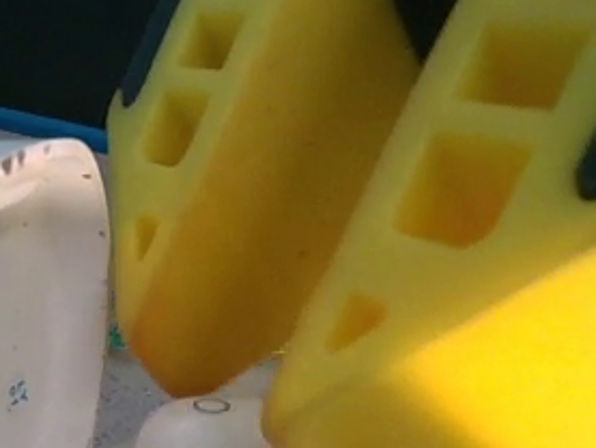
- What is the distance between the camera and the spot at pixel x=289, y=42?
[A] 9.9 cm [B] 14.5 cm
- [A] 9.9 cm
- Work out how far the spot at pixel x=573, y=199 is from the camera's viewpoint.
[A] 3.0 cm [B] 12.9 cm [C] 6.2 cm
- [C] 6.2 cm
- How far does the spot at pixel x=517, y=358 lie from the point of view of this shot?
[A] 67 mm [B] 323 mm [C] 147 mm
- [A] 67 mm
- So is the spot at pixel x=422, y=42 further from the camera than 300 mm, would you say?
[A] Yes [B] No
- [B] No
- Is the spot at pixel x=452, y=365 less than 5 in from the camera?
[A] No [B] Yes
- [B] Yes
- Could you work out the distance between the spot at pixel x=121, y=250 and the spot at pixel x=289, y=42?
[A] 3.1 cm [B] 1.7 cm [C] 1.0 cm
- [A] 3.1 cm
